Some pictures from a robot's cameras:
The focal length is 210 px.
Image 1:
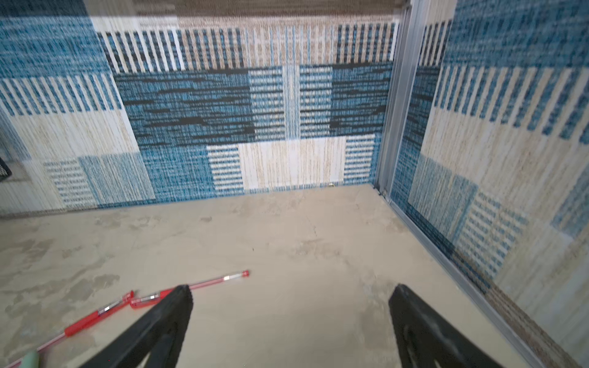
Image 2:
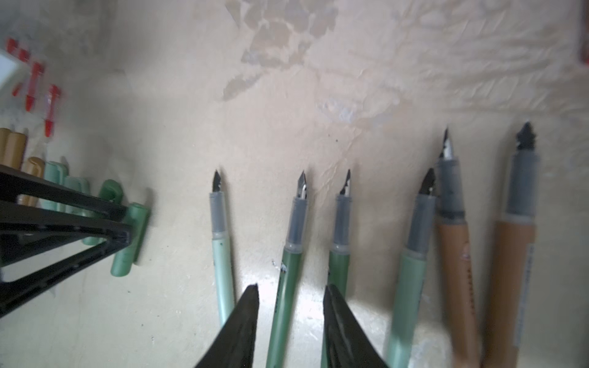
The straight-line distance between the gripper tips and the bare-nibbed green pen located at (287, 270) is 1.4 in.
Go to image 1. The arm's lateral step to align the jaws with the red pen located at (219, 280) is 3.9 in left.
